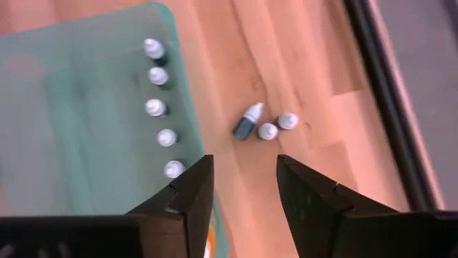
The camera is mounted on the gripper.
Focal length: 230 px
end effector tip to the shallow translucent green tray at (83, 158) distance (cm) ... 25
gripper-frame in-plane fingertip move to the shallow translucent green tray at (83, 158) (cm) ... 18 left / 7 down
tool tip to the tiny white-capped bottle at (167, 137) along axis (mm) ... 122
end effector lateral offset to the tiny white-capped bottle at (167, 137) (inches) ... 3 left
